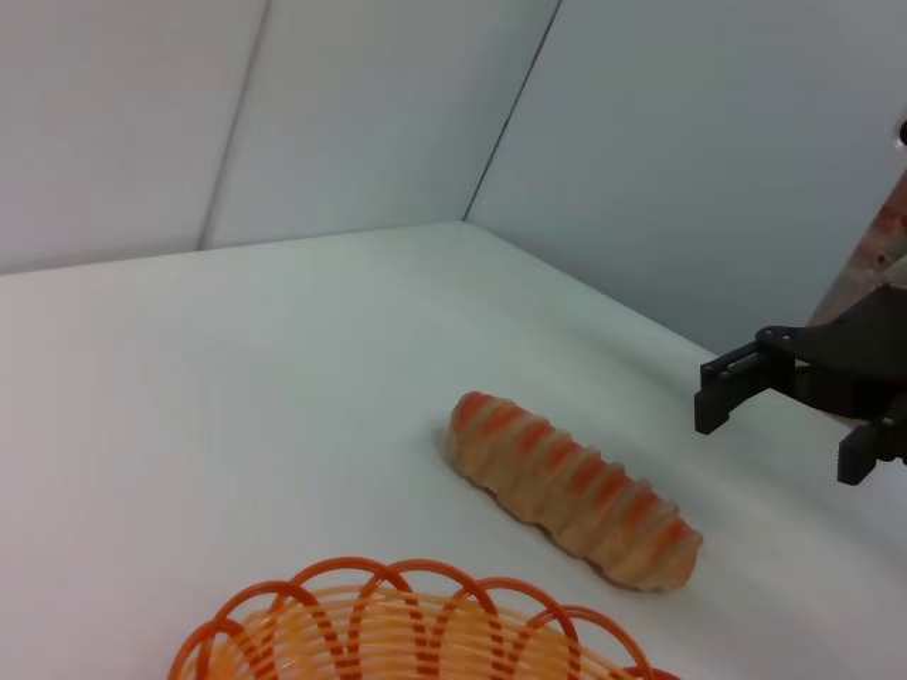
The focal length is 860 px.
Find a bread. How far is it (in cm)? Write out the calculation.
Position in the image: (605, 517)
Opposite edges: (453, 412), (691, 573)
Size in pixels = √((691 - 453)² + (573 - 412)²) = 287 px
Physical size ≈ 14.3 cm
Distance = focal length · physical size / size in pixels = 860 · 14.3 / 287 = 42.9 cm
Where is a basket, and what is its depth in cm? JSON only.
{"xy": [404, 645], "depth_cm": 30.3}
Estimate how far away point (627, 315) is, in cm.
86.9
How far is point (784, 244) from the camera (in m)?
0.861
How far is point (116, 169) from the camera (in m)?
0.496
